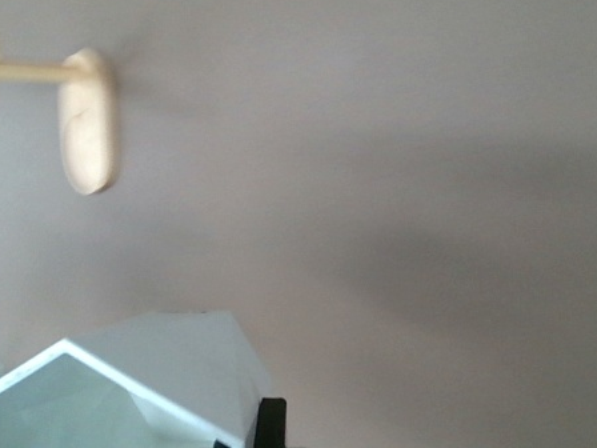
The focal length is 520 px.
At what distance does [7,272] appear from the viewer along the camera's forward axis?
1274 mm

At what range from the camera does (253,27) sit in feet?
1.815

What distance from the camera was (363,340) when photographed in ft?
1.707

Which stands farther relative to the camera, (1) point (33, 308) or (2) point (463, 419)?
(1) point (33, 308)

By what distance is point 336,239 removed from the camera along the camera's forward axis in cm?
52.4

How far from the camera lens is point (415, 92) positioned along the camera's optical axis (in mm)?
436

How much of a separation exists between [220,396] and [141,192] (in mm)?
665

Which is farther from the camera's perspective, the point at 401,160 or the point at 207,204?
the point at 207,204

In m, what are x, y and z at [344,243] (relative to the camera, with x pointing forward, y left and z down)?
(0.516, -0.046, 0.019)

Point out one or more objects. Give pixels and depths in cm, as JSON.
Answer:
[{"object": "cup", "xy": [61, 444], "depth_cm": 16.5}]

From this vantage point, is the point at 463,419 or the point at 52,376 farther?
the point at 463,419

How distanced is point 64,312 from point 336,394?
28.77 inches

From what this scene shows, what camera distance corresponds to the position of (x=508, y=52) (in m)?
0.380

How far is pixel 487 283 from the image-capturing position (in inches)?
16.54

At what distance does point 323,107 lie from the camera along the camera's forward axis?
0.507m

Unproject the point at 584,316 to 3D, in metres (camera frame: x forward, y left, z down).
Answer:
(0.373, -0.207, 0.067)

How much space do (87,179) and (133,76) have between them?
22.2cm

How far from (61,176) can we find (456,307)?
783mm
